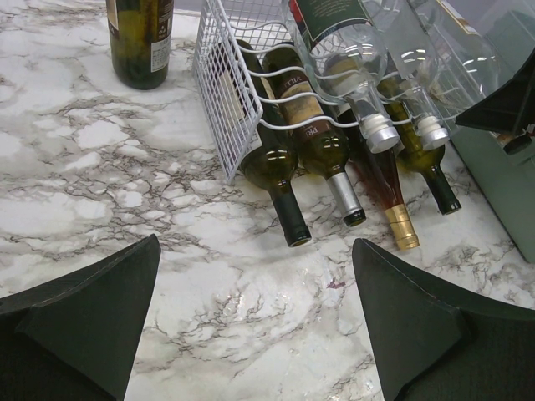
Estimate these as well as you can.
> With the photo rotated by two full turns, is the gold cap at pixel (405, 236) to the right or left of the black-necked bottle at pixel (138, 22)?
right
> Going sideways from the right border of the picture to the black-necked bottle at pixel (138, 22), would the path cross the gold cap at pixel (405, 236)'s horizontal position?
yes
